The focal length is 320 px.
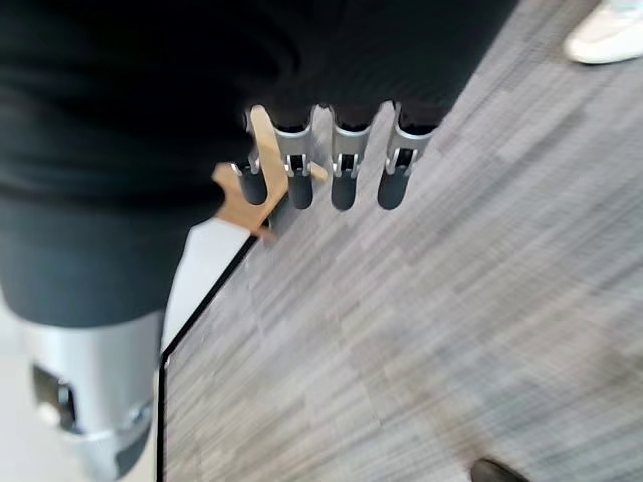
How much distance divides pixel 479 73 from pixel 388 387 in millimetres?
755

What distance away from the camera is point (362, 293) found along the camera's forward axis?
0.819 meters

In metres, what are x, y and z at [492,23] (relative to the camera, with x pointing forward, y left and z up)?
(0.064, -0.038, 0.048)

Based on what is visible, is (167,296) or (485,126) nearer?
(167,296)

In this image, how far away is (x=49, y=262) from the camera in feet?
0.213

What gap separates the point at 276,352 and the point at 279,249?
38.8cm

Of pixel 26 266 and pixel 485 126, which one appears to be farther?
pixel 485 126

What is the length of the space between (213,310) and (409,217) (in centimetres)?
105.8

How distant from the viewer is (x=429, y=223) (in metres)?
0.730

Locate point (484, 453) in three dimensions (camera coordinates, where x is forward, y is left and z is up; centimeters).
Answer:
(53.1, -29.8, -32.9)

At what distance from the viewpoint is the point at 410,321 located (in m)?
0.697

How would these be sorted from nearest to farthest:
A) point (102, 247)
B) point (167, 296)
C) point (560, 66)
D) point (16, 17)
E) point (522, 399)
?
point (16, 17) → point (102, 247) → point (167, 296) → point (522, 399) → point (560, 66)

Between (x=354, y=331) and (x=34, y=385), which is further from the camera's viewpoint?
(x=354, y=331)

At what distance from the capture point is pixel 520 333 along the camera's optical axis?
54.2 cm

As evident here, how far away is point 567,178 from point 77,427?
72.7 centimetres

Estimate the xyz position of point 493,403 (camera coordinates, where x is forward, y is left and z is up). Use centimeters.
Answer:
(54.3, -32.0, -25.1)

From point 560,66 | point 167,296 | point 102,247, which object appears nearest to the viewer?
point 102,247

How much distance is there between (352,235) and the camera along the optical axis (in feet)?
3.008

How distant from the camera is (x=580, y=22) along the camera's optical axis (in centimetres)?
60.5

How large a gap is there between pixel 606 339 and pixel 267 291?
0.936m

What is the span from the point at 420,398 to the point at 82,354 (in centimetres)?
67.7

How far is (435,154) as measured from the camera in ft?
2.567

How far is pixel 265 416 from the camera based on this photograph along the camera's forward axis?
0.976 m
